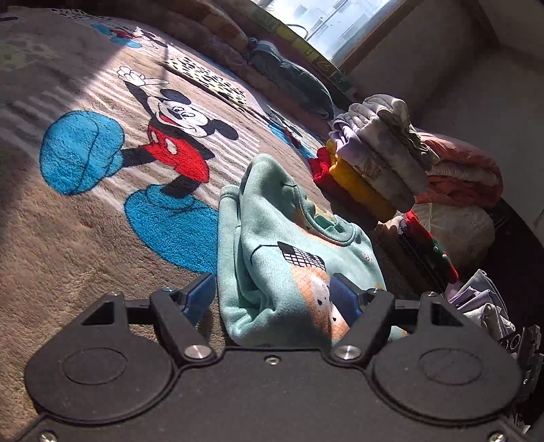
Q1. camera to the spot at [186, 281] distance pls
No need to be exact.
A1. About 16 cm.

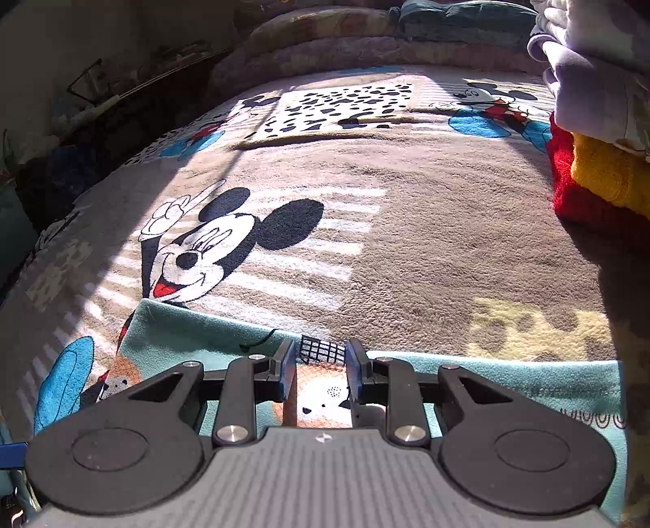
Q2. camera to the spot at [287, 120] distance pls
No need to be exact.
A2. About 50 cm.

